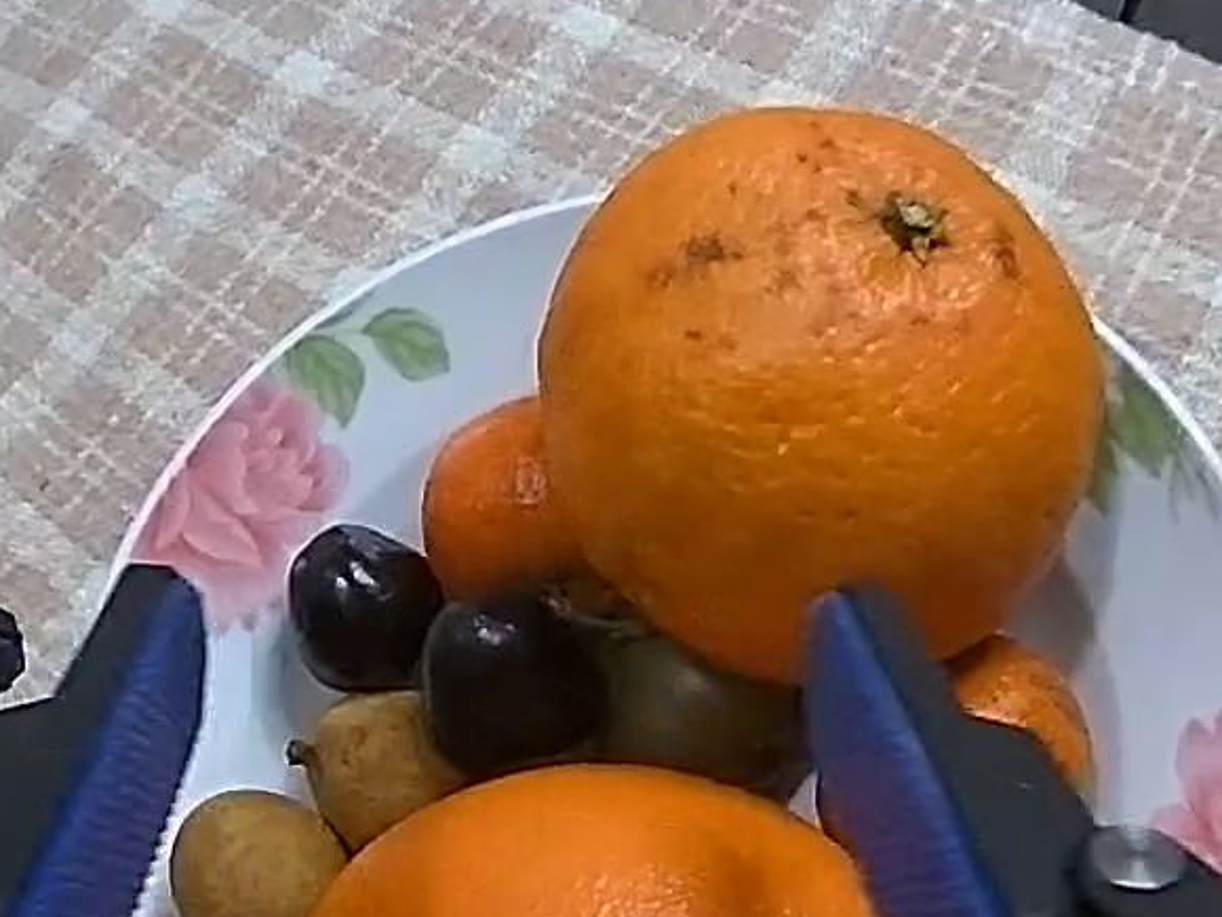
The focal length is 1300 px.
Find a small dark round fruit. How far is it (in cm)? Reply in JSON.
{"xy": [363, 599], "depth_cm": 18.7}
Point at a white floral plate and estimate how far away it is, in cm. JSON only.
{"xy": [1159, 610], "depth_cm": 16.2}
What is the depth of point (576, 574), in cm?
18.0
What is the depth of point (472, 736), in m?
0.167
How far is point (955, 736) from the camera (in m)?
0.085
